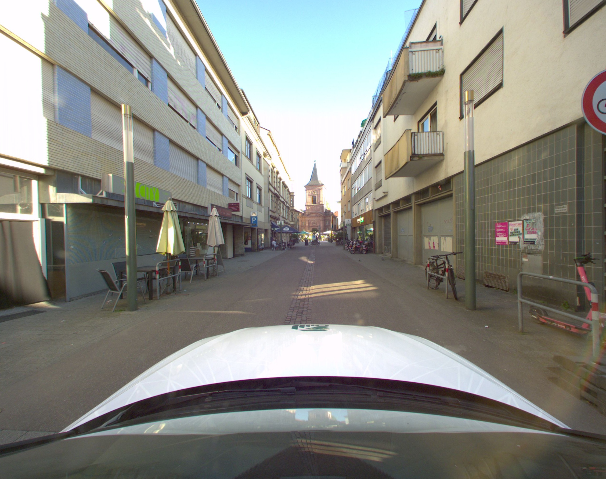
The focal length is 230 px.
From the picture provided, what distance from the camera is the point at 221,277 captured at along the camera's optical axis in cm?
886

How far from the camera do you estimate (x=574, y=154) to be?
14.6 ft

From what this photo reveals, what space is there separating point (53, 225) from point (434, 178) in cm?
1247

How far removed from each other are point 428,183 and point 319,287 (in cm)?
697

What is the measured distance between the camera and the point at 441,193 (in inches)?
363

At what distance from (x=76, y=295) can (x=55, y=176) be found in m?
2.98

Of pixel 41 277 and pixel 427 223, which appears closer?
pixel 41 277

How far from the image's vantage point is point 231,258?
17476mm

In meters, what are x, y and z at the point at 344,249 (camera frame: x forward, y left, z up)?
(26.04, -4.23, -1.27)

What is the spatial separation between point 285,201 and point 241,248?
30084 mm

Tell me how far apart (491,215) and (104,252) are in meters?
11.3

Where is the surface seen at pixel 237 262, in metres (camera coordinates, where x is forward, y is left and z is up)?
(13.78, 4.25, -1.48)

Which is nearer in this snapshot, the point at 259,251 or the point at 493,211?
the point at 493,211

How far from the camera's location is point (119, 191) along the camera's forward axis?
20.9 feet

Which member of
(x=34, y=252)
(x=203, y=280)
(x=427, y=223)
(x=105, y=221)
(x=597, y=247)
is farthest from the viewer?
(x=427, y=223)

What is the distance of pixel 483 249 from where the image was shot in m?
6.87

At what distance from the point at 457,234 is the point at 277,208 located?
31723 millimetres

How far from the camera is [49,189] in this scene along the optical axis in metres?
5.61

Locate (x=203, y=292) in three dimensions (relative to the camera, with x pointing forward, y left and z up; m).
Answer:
(6.53, 3.00, -1.54)

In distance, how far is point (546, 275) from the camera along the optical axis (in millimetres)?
3122

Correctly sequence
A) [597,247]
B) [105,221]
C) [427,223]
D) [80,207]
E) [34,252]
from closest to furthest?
[597,247] < [34,252] < [80,207] < [105,221] < [427,223]

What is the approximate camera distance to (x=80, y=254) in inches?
234
